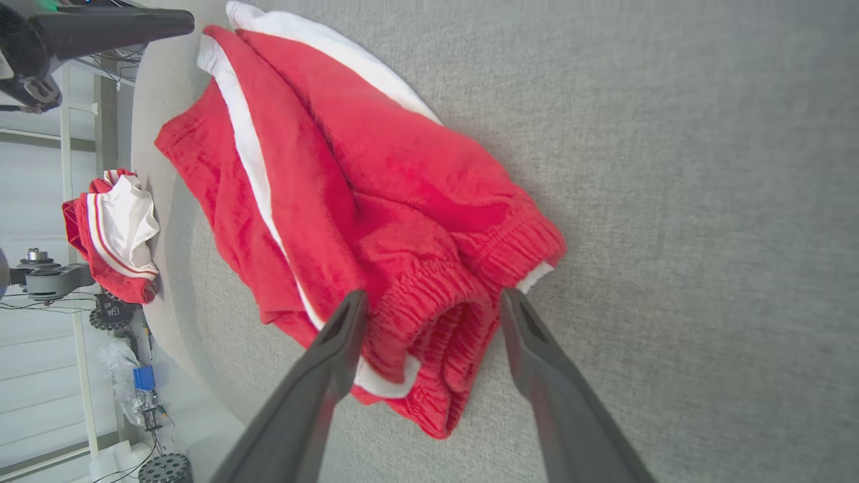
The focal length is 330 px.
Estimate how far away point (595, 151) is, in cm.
11.8
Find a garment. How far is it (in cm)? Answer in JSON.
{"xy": [394, 217], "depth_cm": 13.9}
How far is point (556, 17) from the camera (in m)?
0.127
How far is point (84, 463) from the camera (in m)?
1.681
